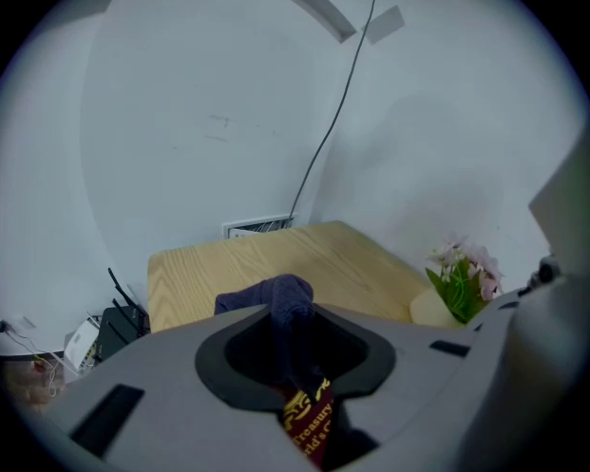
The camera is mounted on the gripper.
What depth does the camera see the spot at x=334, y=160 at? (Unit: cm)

54.2 cm

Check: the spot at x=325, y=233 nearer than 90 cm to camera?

Yes

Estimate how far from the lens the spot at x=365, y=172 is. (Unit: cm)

47.3 cm

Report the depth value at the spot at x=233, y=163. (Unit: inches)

13.1 in

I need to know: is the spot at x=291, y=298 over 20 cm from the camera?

No

